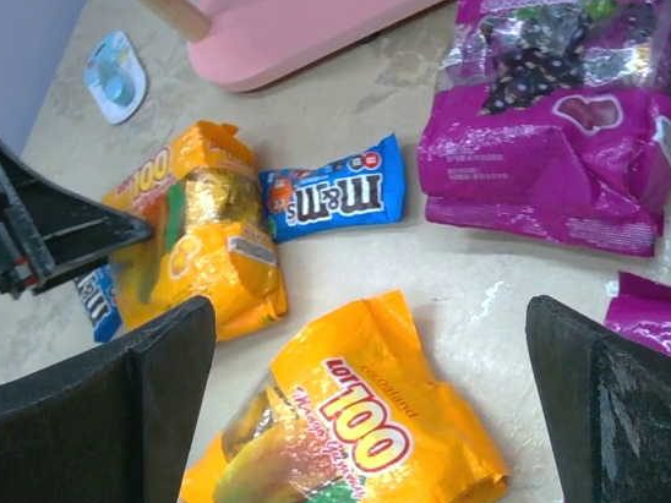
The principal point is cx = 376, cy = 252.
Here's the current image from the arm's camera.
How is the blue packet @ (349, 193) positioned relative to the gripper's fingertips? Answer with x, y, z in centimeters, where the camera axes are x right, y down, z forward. (-1.7, -5.6, 22.5)
